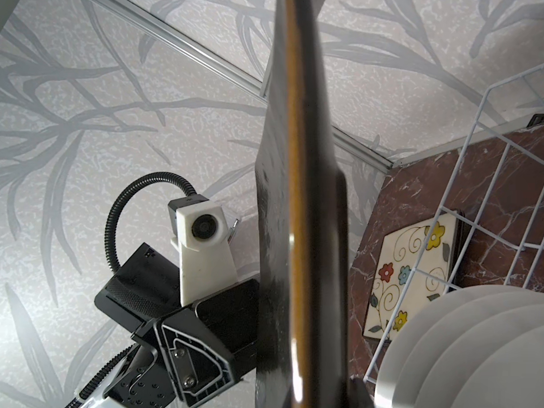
1. Give me the direct distance from the surface at <512, 55> to the surface at <27, 22>. Round it.
97 cm
2. Give me the direct distance from the surface at <144, 72> to the surface at <39, 314>. Round it.
57 cm
3. Give me the direct distance from the surface at <431, 354> to the surface at <4, 275>. Round it.
89 cm
4. The surface at <4, 275> or the surface at <492, 387>: which one is farther away from the camera?
the surface at <4, 275>
